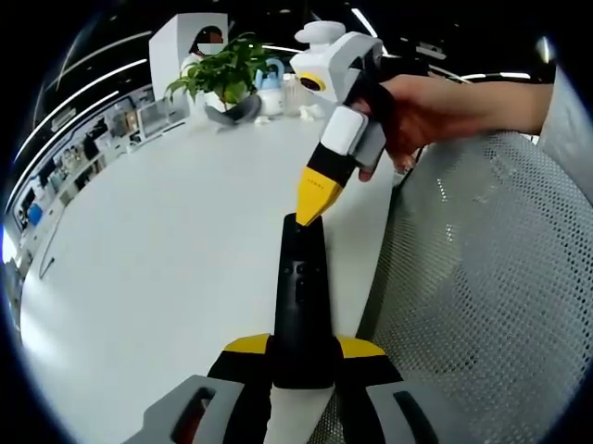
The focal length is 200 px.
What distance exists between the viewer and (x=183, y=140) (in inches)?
18.34

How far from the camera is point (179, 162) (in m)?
0.34

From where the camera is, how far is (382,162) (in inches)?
11.99

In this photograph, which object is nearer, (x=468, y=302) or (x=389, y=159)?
(x=468, y=302)

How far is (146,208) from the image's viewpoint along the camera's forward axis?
234mm

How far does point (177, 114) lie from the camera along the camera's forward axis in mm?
1956

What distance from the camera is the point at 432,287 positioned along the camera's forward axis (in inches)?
5.21

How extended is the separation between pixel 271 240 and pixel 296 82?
1.626ft

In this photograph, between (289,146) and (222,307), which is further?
(289,146)

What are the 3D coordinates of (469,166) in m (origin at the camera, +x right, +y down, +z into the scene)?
(0.156, -0.069, 0.131)

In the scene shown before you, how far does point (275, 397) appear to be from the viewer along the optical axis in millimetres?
97

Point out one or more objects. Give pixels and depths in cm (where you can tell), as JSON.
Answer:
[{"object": "green potted plant", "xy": [225, 69]}, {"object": "wide white desk", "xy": [167, 250], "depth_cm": 17.9}]

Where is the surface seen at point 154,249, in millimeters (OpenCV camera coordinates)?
(-180, 13, 179)

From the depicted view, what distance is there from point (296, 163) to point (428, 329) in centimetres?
28.1

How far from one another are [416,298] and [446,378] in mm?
75

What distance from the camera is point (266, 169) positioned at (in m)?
0.28

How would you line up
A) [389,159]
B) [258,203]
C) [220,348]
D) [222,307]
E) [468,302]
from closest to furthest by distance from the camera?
[468,302] → [220,348] → [222,307] → [258,203] → [389,159]

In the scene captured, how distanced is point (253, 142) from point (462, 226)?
39.2cm
